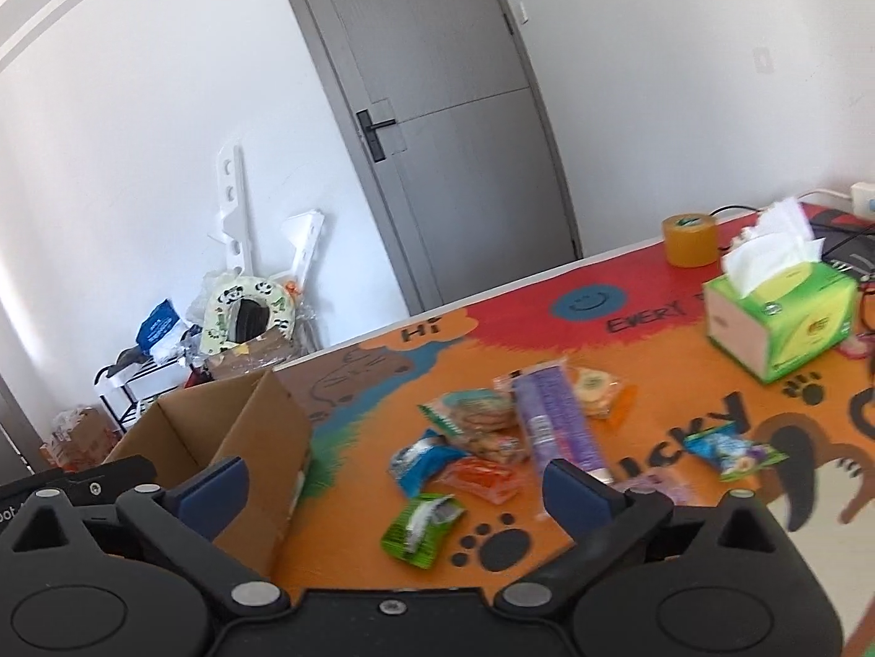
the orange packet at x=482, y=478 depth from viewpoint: 301 millimetres
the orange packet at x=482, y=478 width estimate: 26 millimetres
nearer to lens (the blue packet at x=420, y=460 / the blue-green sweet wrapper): the blue-green sweet wrapper
